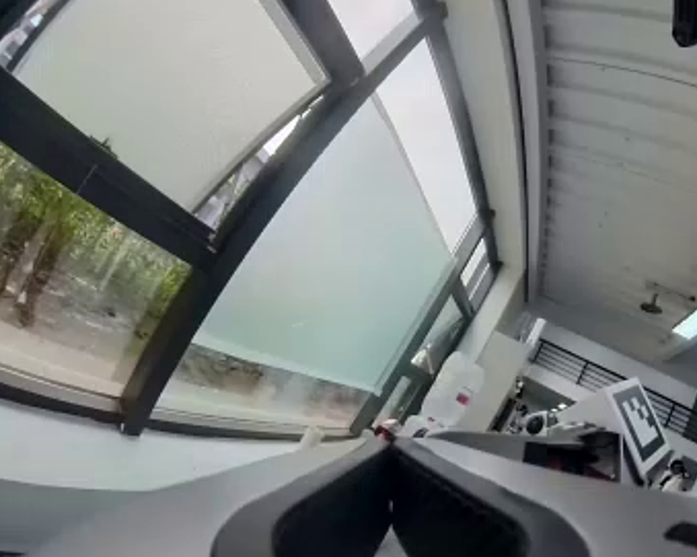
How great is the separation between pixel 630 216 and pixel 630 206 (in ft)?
0.372

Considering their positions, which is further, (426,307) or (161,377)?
(426,307)

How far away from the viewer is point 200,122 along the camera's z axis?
0.989 meters

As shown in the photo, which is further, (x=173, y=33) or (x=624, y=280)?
(x=624, y=280)

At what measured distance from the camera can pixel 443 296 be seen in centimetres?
237.6

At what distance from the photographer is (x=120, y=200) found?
2.345 ft

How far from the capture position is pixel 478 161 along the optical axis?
2.067m

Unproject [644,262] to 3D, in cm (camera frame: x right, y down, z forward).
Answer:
(259.2, -17.3, 203.4)

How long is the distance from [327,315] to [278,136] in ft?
2.868

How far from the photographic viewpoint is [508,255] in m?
3.016

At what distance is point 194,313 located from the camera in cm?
94.7

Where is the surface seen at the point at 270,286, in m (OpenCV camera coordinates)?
(-0.319, 0.032, 1.259)

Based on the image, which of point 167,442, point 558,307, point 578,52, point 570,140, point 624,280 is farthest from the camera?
point 558,307

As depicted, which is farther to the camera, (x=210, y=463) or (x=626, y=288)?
(x=626, y=288)

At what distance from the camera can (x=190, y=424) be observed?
1099 mm

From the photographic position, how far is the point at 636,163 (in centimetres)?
144.5

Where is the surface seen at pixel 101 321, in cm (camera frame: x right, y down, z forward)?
(-79.9, 13.1, 87.5)

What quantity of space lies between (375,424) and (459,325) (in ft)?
4.407

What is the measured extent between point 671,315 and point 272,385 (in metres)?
3.867

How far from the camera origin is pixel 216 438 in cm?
120.6

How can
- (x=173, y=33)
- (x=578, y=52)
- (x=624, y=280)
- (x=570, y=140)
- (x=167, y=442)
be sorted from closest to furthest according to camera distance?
(x=173, y=33) → (x=167, y=442) → (x=578, y=52) → (x=570, y=140) → (x=624, y=280)

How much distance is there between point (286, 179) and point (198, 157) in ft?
1.199

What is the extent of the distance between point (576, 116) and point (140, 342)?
8.258 feet
